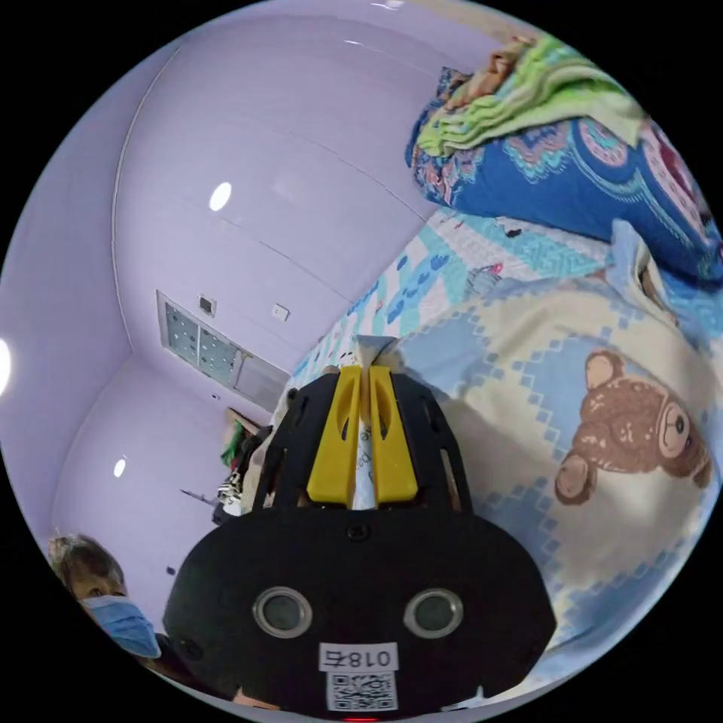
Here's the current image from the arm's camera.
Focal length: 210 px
What depth does the camera see point column 374, row 276 at? Tell me briefly. I'd say 0.992m.
What depth does the camera see point column 239, row 291 at? Tell me briefly. I'd say 1.164m.
What depth does the camera see point column 244, row 415 at? Tell me briefly. I'd say 2.439m.
What depth does the camera see point column 227, row 290 at? Tell me briefly. I'd say 1.169m.
What depth does the camera see point column 194, row 273 at? Tell me briefly. I'd say 1.081m.
What depth does the camera see point column 275, row 360 at? Tell me briefly. I'd say 1.587m.
